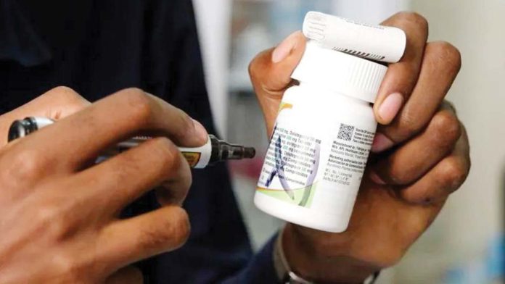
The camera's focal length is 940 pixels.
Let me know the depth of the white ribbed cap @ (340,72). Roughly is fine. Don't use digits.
forty-seven centimetres

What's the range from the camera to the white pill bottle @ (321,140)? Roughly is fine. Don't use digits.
forty-seven centimetres

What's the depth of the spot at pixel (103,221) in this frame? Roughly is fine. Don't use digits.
forty-two centimetres

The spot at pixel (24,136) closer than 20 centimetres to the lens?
no

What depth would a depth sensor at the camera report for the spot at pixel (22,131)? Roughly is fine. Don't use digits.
forty-two centimetres

